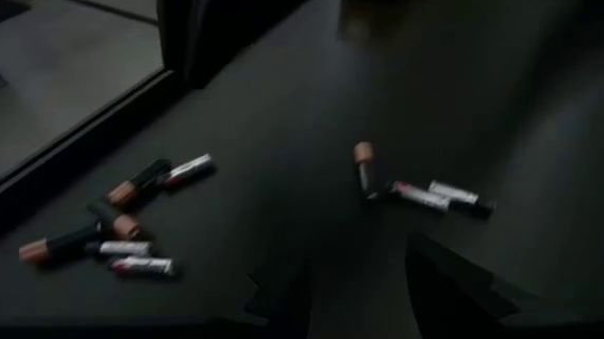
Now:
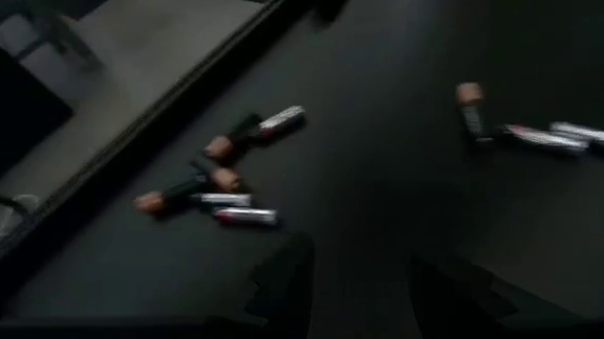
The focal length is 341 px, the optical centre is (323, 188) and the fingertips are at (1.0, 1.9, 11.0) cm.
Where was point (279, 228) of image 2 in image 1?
[179, 279]
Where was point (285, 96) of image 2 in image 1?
[200, 144]
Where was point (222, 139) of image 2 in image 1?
[127, 185]
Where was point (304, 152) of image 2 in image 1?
[210, 201]
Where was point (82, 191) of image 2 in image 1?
out of view
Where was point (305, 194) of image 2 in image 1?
[208, 243]
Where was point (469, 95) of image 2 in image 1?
[363, 155]
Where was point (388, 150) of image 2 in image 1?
[291, 201]
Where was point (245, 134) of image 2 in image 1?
[152, 181]
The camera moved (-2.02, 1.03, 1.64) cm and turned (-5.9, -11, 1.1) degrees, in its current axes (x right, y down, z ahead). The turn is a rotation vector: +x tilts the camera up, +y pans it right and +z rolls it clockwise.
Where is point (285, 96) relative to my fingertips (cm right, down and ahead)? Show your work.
Match in image 1: (200, 144)
Lens distortion: small, but there's too little parallax to triangulate reliably
Estimated depth: about 28.6 cm
Right of the camera = (x - centre x) * depth / focal length = (285 - 323) * 28.6 / 341 = -3.2 cm
Down from the camera = (y - centre y) * depth / focal length = (96 - 188) * 28.6 / 341 = -7.7 cm
From the fingertips = (right, down, depth) - fingertips = (-3.2, -7.7, 28.6) - (1.0, 1.9, 11.0) = (-4.2, -9.6, 17.6) cm
Between the fingers? no
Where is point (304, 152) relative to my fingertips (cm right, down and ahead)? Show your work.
Match in image 1: (210, 201)
Lens distortion: small
Without the rotation = (210, 201) rotated by (5.9, 11, -1.1) degrees = (279, 167)
Disparity in x = 279 - 304 = -25 px
Pixels from centre = 279 - 323 = -44 px
Depth = (focal length * move right - pixels from centre * move ahead) / disparity = (341 * (-2.02) - (-44) * 1.64) / (-25) = (-688.82 - (-72.16)) / (-25) = -616.66 / (-25) = 24.7 cm
Right of the camera = (x - centre x) * depth / focal length = (304 - 323) * 24.7 / 341 = -1.4 cm
Down from the camera = (y - centre y) * depth / focal length = (152 - 188) * 24.7 / 341 = -2.6 cm
From the fingertips = (right, down, depth) - fingertips = (-1.4, -2.6, 24.7) - (1.0, 1.9, 11.0) = (-2.4, -4.5, 13.7) cm
Between the fingers? no
